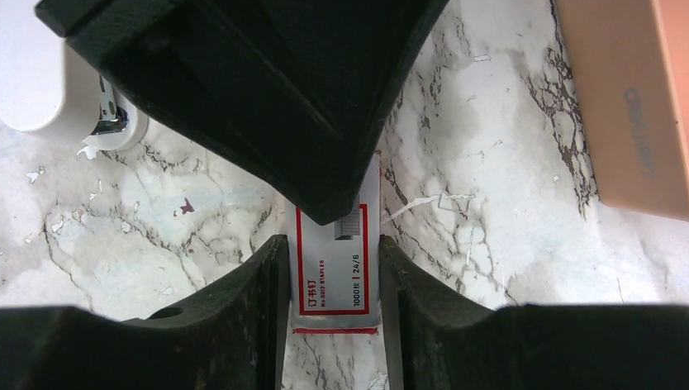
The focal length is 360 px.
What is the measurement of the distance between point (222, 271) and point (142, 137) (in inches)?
2.57

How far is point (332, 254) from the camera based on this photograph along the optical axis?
0.136 meters

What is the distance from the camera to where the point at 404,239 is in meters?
0.153

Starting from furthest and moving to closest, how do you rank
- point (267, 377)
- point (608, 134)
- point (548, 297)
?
point (548, 297) → point (608, 134) → point (267, 377)

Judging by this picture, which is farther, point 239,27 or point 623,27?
point 623,27

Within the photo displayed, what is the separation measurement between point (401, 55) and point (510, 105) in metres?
0.093

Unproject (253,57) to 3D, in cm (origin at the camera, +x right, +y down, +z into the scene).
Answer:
(-1.8, -2.7, 7.0)

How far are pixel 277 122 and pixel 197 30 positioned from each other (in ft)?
0.085

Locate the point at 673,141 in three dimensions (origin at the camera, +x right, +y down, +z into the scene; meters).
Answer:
(0.101, -0.016, 0.108)

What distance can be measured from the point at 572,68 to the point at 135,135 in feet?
0.585

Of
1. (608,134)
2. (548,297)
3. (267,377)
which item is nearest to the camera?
(267,377)

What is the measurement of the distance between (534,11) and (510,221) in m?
0.085

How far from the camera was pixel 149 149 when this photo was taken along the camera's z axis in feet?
0.493

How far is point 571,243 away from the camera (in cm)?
15.2

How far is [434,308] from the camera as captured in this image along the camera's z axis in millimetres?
73

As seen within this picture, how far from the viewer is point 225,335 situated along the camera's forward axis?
6.5 cm

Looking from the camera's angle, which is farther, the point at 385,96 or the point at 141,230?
the point at 141,230

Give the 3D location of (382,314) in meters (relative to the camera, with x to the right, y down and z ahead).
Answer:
(0.014, 0.044, 0.130)

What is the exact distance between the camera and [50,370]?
3.2 centimetres

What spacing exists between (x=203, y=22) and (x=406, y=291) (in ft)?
0.233

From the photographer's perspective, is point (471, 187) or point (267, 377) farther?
point (471, 187)

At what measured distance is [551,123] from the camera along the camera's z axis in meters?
0.147

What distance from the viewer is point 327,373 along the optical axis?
15.9 centimetres
